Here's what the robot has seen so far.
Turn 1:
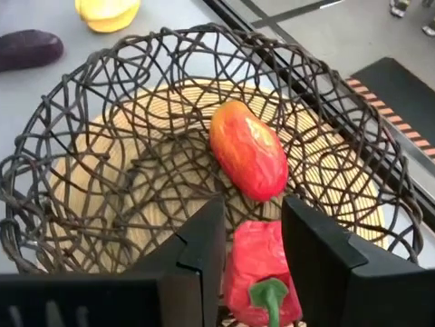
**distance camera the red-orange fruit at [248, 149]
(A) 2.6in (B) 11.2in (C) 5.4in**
(B) 11.2in

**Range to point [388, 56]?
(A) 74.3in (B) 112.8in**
(A) 74.3in

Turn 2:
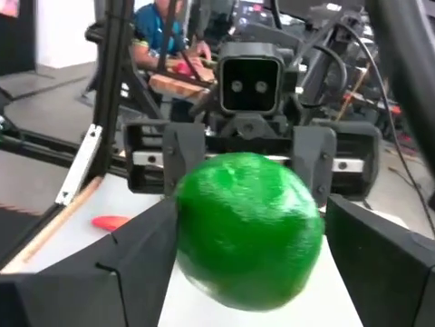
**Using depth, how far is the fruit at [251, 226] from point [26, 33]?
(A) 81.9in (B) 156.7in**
(B) 156.7in

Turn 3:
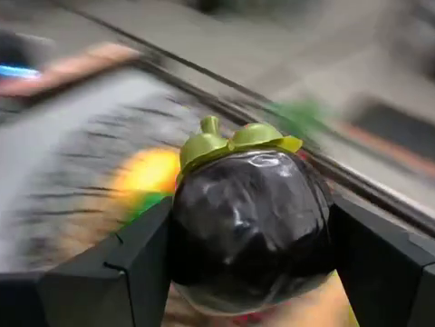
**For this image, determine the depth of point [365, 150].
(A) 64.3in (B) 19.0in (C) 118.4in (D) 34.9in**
(A) 64.3in

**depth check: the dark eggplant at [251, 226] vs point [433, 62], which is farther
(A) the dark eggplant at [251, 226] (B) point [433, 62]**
(B) point [433, 62]

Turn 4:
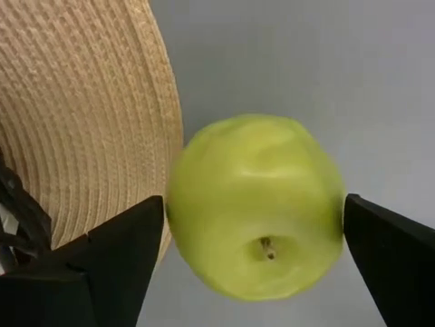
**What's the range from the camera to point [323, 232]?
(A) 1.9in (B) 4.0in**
(B) 4.0in

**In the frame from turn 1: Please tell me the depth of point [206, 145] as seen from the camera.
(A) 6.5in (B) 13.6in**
(B) 13.6in

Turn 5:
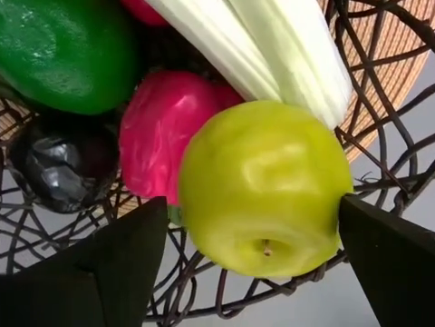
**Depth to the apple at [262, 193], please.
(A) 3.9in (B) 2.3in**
(A) 3.9in

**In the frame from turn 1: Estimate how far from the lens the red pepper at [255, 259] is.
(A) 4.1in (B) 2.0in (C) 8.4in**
(C) 8.4in

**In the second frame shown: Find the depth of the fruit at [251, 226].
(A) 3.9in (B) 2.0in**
(A) 3.9in

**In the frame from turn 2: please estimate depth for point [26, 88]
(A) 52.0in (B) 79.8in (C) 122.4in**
(C) 122.4in

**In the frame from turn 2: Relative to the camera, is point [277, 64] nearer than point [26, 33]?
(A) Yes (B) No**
(A) Yes

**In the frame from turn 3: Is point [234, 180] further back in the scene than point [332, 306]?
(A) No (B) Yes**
(A) No

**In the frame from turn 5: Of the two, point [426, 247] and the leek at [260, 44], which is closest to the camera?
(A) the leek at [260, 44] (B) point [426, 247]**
(B) point [426, 247]

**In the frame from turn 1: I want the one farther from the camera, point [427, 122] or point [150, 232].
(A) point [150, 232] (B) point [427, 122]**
(B) point [427, 122]

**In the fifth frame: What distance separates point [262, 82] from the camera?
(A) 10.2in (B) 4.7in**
(B) 4.7in

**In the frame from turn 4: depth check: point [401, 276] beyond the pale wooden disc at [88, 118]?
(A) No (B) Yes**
(A) No

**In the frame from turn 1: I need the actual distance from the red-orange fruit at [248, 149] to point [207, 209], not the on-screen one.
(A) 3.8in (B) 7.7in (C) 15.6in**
(B) 7.7in

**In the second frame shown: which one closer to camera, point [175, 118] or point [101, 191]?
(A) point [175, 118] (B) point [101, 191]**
(B) point [101, 191]

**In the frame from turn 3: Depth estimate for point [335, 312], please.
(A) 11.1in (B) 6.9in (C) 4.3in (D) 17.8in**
(A) 11.1in

